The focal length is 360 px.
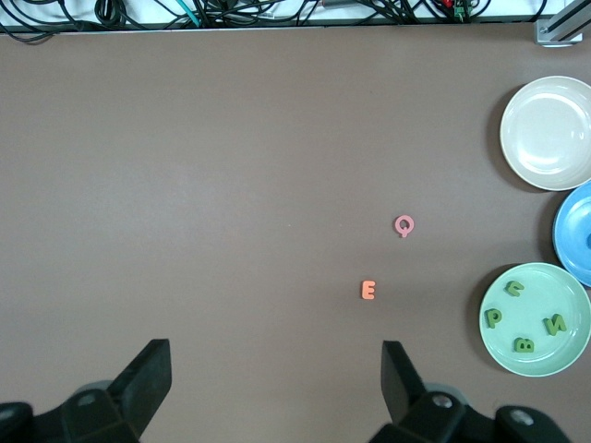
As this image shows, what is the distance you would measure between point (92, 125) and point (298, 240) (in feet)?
1.361

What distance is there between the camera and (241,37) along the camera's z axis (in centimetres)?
63.0

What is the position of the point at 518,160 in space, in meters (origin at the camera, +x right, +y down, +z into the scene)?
(0.391, -0.116, 0.630)

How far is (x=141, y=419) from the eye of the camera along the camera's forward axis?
0.124 meters

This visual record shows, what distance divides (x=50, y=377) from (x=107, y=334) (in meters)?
0.125

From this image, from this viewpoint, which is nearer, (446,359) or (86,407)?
(86,407)

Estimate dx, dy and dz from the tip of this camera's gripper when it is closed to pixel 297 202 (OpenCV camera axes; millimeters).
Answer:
(9, -102, 468)

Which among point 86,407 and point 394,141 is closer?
point 86,407

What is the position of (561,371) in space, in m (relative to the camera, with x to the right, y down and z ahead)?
(0.476, 0.265, 0.642)

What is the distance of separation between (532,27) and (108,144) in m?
0.786

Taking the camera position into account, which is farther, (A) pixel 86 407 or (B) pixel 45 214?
(B) pixel 45 214

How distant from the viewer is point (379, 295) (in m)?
0.636

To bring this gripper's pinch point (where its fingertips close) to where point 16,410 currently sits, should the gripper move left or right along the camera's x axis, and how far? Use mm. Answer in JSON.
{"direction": "left", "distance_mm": 67}

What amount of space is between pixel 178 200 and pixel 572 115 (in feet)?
2.360

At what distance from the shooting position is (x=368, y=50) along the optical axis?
63.4 cm

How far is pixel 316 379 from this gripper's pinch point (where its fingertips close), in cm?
51.8

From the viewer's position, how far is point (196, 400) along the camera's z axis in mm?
631

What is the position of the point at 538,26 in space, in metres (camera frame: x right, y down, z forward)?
(0.431, -0.357, 0.637)

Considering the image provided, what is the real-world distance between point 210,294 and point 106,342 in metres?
0.202

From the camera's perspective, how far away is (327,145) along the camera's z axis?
0.633 m

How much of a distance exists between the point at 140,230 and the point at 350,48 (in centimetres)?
49.1

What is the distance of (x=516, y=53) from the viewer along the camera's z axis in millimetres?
640

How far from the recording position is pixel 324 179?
633 millimetres

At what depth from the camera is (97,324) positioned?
626 mm

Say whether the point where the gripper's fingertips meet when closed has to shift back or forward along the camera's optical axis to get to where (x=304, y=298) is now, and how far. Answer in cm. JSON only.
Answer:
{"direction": "forward", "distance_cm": 46.9}
